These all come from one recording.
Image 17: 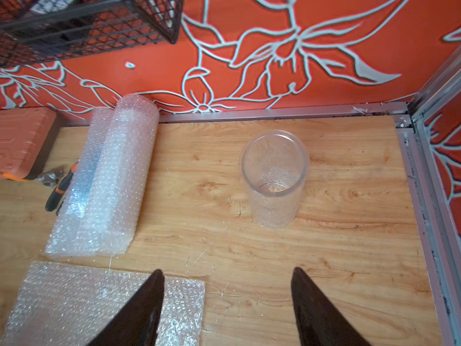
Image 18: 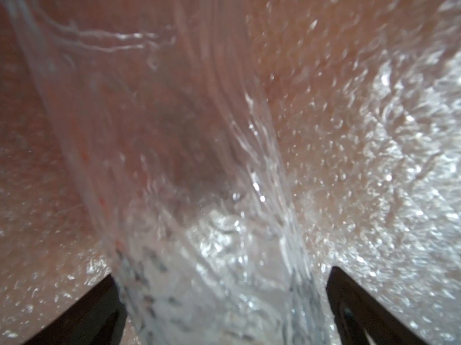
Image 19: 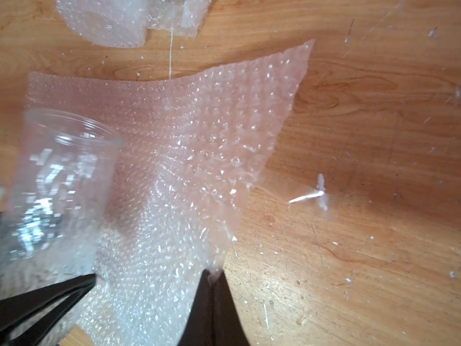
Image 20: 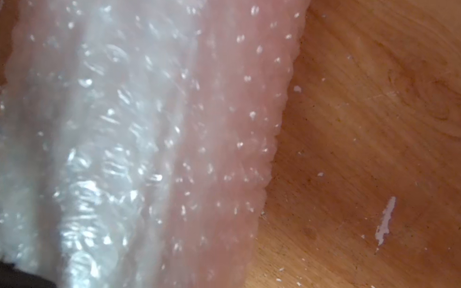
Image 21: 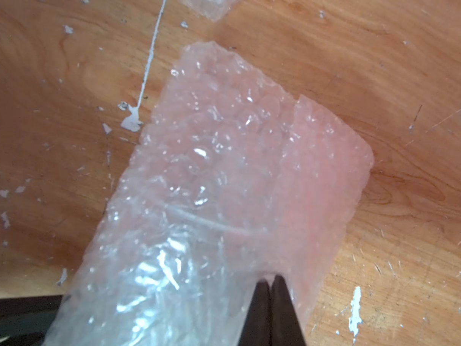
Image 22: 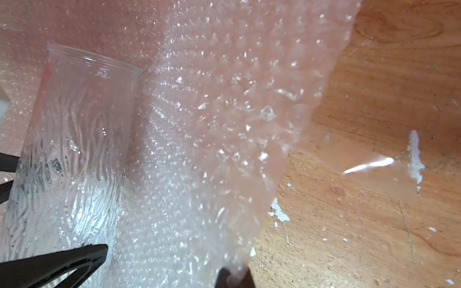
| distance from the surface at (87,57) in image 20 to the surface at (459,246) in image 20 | 23 cm. |
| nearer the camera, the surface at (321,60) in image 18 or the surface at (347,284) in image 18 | The surface at (347,284) in image 18. |
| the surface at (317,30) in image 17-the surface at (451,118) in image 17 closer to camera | The surface at (317,30) in image 17. |
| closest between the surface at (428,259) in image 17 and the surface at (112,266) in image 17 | The surface at (428,259) in image 17. |
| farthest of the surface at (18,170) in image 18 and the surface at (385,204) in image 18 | The surface at (385,204) in image 18. |
